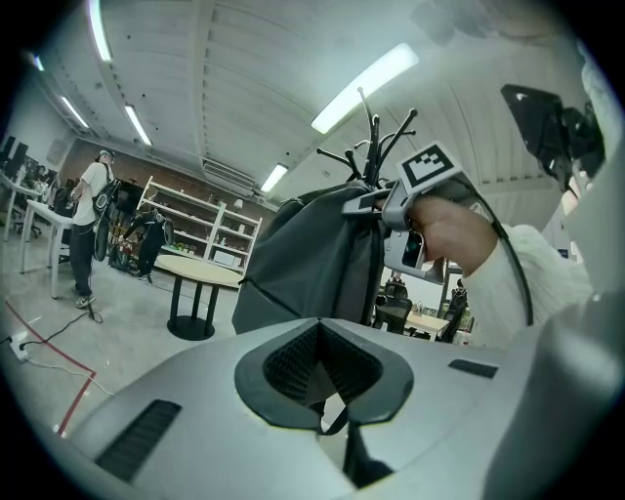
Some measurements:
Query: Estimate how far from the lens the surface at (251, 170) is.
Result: Approx. 9.4 feet
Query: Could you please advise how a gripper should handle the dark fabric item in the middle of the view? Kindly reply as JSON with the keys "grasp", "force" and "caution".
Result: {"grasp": "pinch a gathered fold of the fabric near the top", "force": "gentle but firm enough that the cloth does not slip", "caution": "lift slowly, as soft material can sag or swing, and keep clear of the person's hand"}
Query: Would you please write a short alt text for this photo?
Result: A fisheye wrist-camera view of a workshop, with a dark fabric item and a person's hand wearing a marker-tagged device in front of shelves and a round table.
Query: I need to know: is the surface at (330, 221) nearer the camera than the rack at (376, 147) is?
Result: Yes
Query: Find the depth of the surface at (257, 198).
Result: Approx. 12.1 feet
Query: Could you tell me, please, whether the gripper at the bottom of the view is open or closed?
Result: It looks partly open.
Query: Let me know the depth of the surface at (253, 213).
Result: Approx. 12.2 feet
